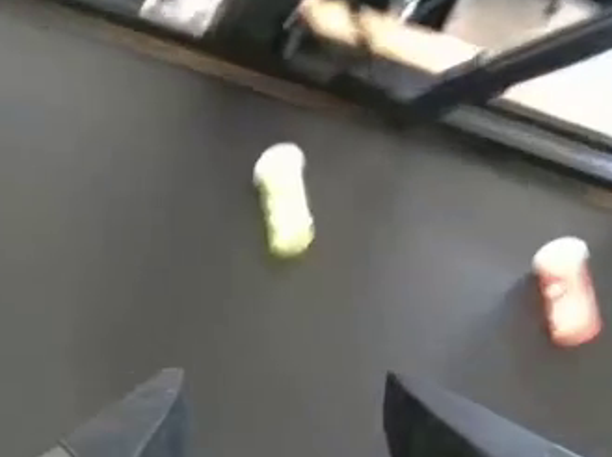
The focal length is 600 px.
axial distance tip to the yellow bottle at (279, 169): 26.2 centimeters
